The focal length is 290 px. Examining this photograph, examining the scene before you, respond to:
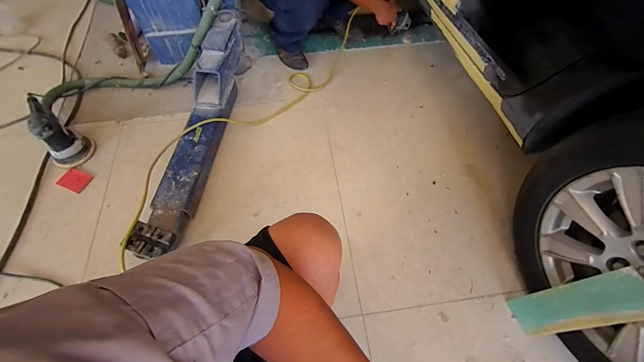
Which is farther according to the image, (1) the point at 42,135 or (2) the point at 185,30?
(2) the point at 185,30

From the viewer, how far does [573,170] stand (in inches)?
26.29

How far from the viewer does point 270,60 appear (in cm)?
134.3

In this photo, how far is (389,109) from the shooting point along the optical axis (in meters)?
1.208

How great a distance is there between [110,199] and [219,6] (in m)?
0.842

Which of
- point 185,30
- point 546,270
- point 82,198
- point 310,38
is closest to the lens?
point 546,270

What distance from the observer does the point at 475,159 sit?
1.105m

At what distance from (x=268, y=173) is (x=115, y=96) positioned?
786 mm

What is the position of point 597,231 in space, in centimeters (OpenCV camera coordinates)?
(62.8, 11.5, 65.1)

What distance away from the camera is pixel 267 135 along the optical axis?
44.49 inches

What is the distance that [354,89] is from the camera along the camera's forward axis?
4.076 feet

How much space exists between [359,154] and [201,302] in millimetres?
912

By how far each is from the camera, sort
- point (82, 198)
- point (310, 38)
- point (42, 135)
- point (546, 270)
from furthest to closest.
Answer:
point (310, 38) → point (82, 198) → point (42, 135) → point (546, 270)

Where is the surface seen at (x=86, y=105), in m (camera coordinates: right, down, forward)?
(-0.976, -0.315, 1.187)

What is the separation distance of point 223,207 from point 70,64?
41.89 inches

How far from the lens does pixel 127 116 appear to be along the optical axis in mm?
1196

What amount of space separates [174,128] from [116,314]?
3.285 ft

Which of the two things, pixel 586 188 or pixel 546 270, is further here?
pixel 546 270

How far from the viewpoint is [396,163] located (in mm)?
1082

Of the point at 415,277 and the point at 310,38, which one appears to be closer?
the point at 415,277

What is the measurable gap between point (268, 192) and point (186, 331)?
0.805m

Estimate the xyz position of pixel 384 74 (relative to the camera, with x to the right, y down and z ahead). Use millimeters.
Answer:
(284, -485, 1299)

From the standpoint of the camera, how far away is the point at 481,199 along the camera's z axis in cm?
102.7
